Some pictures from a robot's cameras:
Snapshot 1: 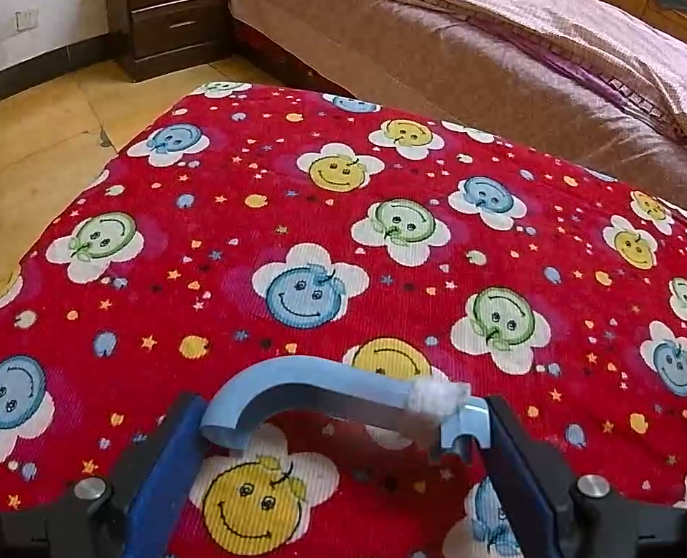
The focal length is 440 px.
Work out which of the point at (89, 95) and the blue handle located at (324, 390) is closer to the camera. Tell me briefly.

Closer: the blue handle located at (324, 390)

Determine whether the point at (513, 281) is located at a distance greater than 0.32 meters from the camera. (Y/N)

N

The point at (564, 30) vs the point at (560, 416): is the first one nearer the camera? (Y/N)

N

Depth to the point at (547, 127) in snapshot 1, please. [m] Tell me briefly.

Somewhere near 0.763 meters.

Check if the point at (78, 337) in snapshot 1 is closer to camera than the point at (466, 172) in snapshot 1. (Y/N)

Y

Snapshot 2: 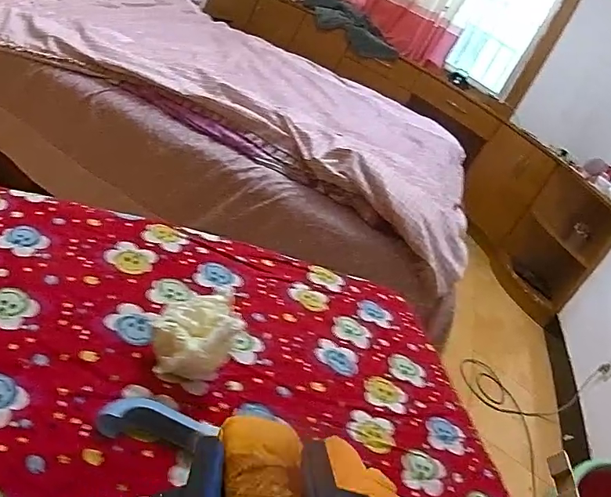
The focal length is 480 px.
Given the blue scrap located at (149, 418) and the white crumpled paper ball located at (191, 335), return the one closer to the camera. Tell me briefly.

The blue scrap, by the look of it.

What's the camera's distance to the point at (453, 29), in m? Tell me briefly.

3.132 meters, roughly.

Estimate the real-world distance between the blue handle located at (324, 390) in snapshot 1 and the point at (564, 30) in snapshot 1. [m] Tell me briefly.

The distance is about 0.974 meters.

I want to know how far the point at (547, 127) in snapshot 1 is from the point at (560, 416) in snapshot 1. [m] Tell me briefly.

roughly 0.788 meters

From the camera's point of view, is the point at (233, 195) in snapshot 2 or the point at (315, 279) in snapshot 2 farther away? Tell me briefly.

The point at (233, 195) in snapshot 2, by depth.

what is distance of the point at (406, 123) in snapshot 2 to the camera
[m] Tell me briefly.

The point at (406, 123) in snapshot 2 sits about 1.944 meters away.

